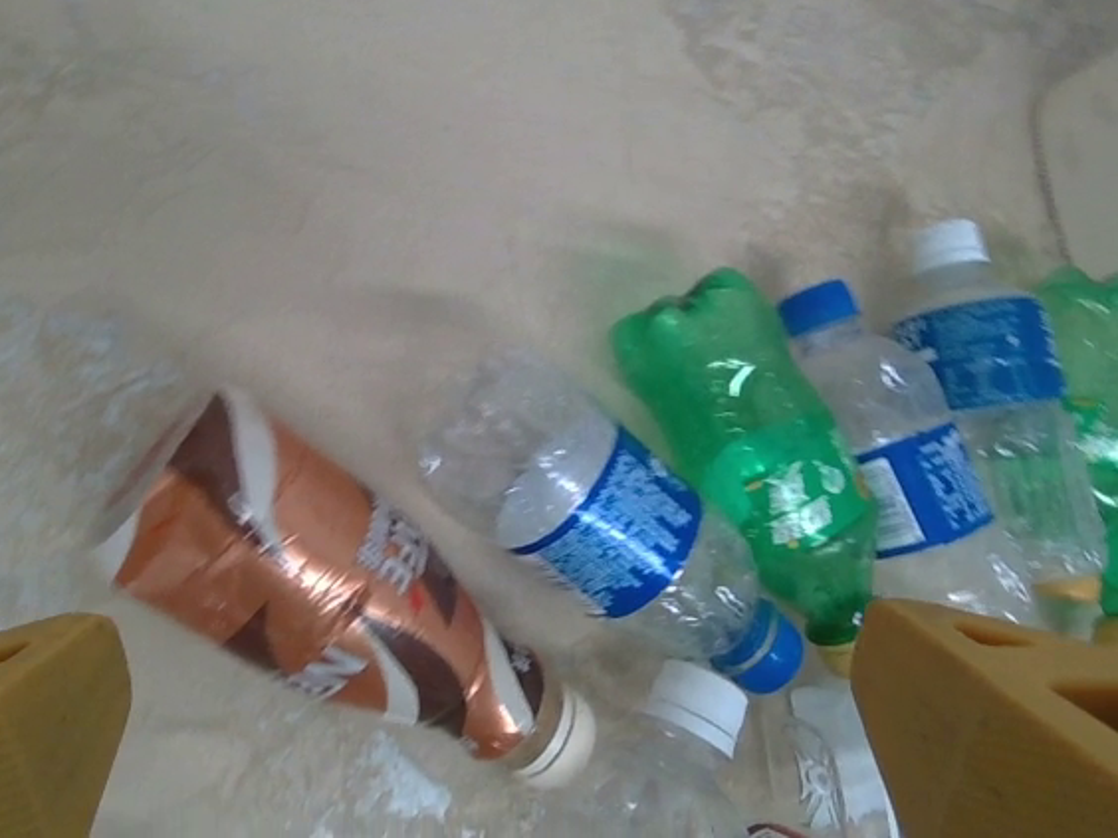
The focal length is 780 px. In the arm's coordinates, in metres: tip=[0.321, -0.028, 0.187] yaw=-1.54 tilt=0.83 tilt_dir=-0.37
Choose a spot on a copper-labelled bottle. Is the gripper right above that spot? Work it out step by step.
Copper-labelled bottle: at (326, 591)
Going straight down, the gripper lands at: (305, 614)
Error right in the image: about 0.004 m
Error up in the image: about 0.006 m
Image right, in the arm's axes = (cos(yaw), sin(yaw)) = (cos(-1.54), sin(-1.54)) = (0.031, -1.000)
Image up, in the arm's axes = (-sin(yaw), cos(yaw)) = (1.000, 0.031)
Move = error right * image right + error up * image up = 0.004 * (0.031, -1.000) + 0.006 * (1.000, 0.031) = (0.006, -0.004) m
Goal = tip + move = (0.321, -0.028) + (0.006, -0.004) = (0.327, -0.032) m
Distance to move = sqrt(0.006^2 + (-0.004)^2) = 0.007 m
Lined up (within 0.02 m)? 0.007 < 0.02, so yes
